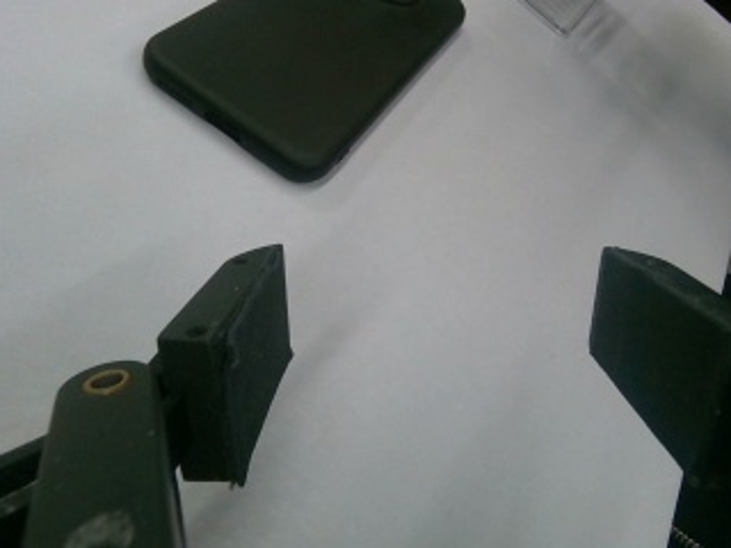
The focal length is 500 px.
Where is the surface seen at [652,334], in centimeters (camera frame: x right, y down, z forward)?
(5.1, 1.1, 8.4)

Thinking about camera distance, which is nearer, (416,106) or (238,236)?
(238,236)

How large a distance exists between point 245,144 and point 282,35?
2.22 inches

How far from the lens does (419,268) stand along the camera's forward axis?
186 millimetres

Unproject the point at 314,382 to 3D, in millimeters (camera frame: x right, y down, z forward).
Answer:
(-15, 33, 152)

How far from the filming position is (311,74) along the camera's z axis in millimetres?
198

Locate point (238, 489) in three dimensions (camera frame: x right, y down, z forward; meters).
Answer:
(-0.033, 0.057, 0.132)

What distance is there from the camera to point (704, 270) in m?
0.255

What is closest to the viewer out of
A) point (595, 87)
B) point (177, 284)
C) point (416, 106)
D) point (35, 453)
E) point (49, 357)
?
point (35, 453)

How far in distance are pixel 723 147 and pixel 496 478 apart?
0.994 feet

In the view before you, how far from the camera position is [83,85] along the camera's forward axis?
171 millimetres

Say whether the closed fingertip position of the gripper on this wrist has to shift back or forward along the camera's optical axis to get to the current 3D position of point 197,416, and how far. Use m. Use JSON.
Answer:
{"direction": "back", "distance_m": 0.039}

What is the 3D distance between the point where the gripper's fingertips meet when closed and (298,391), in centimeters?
6.2

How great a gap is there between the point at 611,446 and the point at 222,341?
0.547 ft

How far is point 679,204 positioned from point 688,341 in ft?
0.795

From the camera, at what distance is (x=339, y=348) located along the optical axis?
0.526 feet

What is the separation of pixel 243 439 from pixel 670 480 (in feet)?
0.595

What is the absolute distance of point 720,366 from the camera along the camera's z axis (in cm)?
6.8

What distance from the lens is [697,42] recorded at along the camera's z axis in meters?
0.387

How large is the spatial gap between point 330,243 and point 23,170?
0.094 m

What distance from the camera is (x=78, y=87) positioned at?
0.556 ft

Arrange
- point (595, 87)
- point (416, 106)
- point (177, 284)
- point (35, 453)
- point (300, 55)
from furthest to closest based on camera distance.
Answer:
point (595, 87) > point (416, 106) > point (300, 55) > point (177, 284) > point (35, 453)

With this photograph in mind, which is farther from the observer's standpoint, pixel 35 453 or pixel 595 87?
pixel 595 87

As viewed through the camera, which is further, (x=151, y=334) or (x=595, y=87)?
(x=595, y=87)

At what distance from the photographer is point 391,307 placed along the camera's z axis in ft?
0.572

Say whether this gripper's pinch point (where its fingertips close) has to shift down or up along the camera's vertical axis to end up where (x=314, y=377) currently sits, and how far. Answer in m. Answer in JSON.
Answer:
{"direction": "down", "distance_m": 0.030}

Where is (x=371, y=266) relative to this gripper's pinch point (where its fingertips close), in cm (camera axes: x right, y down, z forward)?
(-1.3, -0.5, 6.8)
